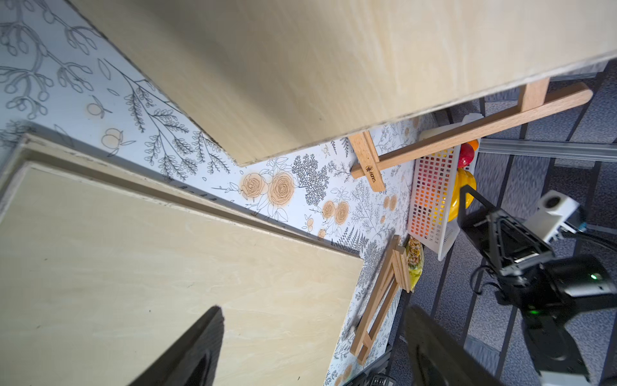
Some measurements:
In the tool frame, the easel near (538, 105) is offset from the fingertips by 236 millimetres to the right, 62 millimetres up and 177 millimetres forward.
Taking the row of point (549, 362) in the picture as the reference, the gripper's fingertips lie above it.
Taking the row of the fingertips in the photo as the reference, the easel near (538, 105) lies above it.
